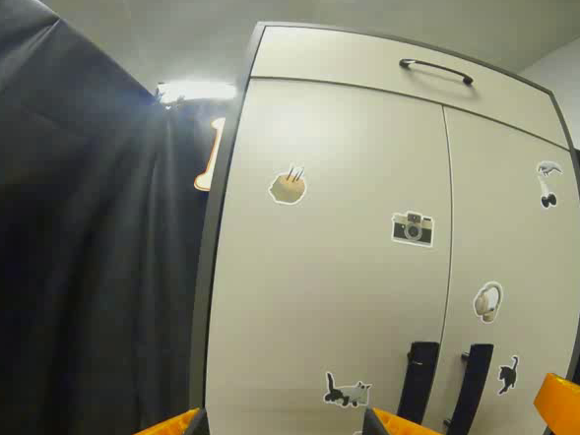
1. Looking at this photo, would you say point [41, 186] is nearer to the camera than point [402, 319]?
no
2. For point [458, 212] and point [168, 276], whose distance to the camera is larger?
point [168, 276]
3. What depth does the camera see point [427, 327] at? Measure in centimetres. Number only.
29.1
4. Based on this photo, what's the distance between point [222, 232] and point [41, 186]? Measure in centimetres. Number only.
51.1
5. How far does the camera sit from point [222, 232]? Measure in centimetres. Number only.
31.3
